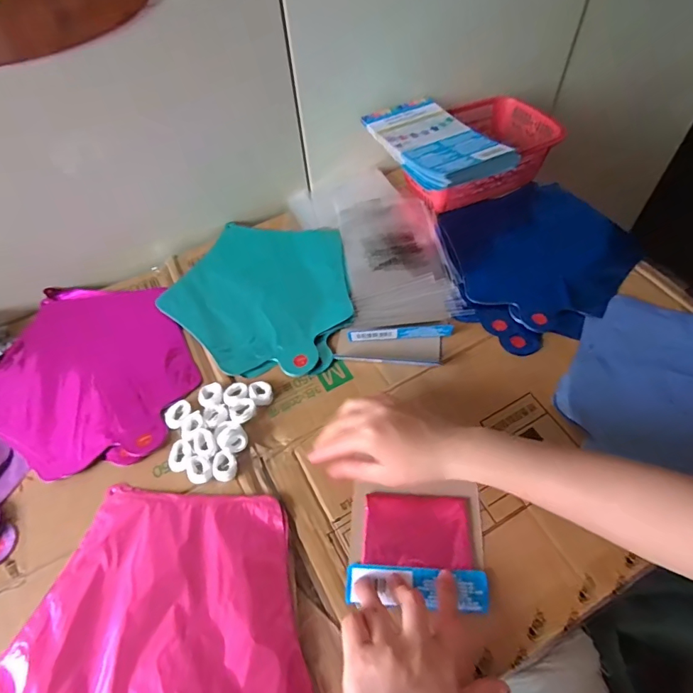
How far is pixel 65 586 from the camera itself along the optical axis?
38.5 centimetres

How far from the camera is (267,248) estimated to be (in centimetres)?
60.9

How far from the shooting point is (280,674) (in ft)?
1.112

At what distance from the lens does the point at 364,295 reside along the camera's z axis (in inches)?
21.47

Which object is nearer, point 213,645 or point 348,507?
point 213,645

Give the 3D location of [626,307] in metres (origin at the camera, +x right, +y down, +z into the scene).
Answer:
(0.323, -0.045, 0.519)

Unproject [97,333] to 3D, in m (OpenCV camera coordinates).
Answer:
(-0.300, -0.016, 0.545)

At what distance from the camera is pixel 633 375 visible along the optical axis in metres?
0.482

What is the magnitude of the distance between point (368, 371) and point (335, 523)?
0.527 ft

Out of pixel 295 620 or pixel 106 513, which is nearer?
pixel 295 620

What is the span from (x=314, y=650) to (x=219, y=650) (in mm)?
74

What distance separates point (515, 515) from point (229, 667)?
10.39 inches

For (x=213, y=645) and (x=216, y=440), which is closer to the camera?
(x=213, y=645)

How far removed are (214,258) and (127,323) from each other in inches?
5.49

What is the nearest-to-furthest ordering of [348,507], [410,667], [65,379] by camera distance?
[410,667] < [348,507] < [65,379]

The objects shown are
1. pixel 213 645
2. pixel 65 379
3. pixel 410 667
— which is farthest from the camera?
pixel 65 379

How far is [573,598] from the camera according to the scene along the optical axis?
367mm

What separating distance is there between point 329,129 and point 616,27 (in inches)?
30.91

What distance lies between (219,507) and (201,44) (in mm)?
629

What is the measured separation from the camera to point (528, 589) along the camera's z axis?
37.2cm

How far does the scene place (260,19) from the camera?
0.639 meters

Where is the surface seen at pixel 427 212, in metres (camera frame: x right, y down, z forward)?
(0.114, -0.188, 0.634)

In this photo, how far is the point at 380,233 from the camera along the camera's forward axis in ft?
2.020
